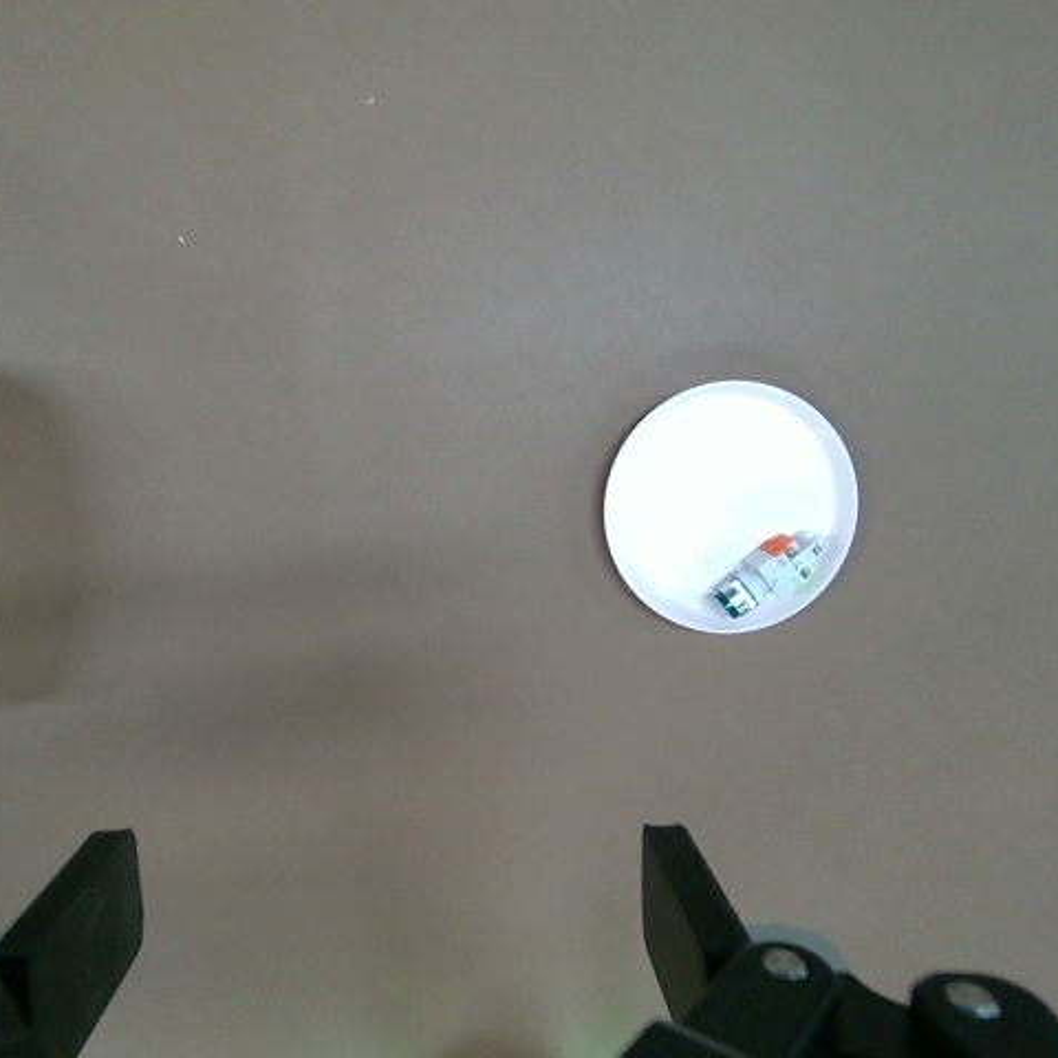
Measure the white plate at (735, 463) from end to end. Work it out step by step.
Physical size ≈ 18.5 cm
Opposite edges: (605, 506), (856, 506)
Size in pixels = 856 - 605 = 251 px
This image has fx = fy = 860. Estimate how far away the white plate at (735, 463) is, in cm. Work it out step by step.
Depth = focal length × physical size / size in pixels = 860 × 18.5 / 251 = 63.4 cm
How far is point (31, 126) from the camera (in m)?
0.605
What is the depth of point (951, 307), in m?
0.614
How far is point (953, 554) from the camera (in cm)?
63.8
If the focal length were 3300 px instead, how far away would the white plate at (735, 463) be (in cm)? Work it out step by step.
Depth = focal length × physical size / size in pixels = 3300 × 18.5 / 251 = 243.2 cm
